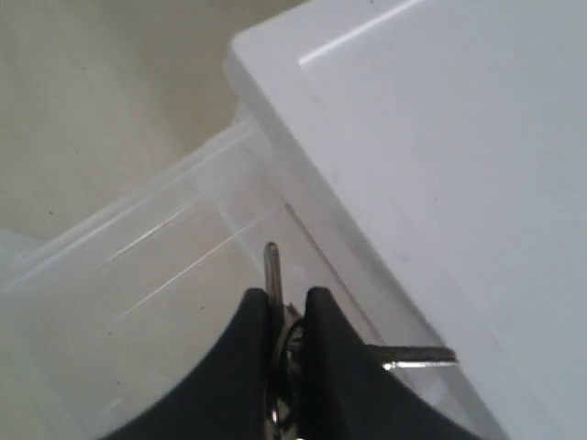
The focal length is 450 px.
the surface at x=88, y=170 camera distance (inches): 14.6
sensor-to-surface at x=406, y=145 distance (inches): 7.2
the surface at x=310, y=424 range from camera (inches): 2.4
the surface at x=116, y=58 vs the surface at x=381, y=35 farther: surface at x=116, y=58
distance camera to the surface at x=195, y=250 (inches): 14.7
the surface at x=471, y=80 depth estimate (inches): 7.9
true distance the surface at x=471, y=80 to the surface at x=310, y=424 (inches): 7.1
